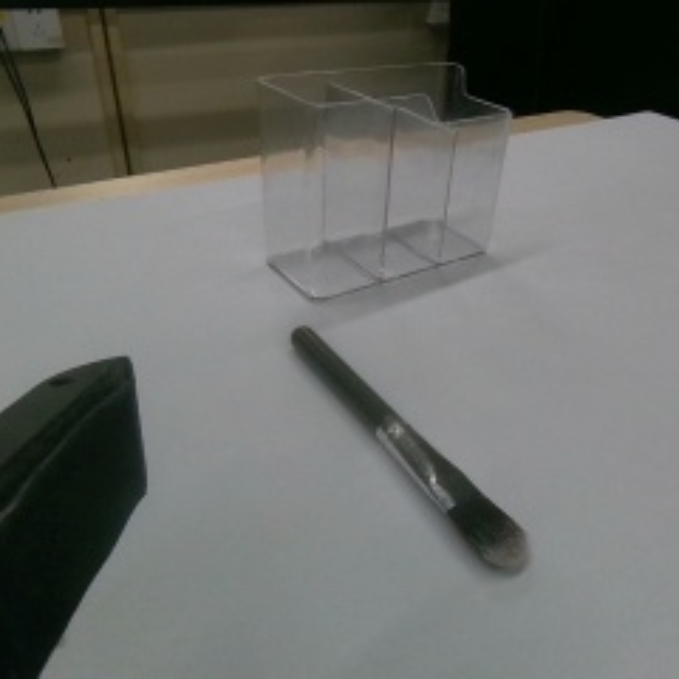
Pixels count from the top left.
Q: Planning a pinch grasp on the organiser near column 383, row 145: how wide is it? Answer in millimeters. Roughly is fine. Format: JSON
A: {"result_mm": 131}
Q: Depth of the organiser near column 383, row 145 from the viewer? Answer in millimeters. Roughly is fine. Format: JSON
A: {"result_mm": 292}
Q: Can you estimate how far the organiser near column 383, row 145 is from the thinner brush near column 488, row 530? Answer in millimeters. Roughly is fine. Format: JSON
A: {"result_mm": 184}
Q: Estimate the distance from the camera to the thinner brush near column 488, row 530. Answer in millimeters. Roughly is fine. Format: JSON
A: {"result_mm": 196}
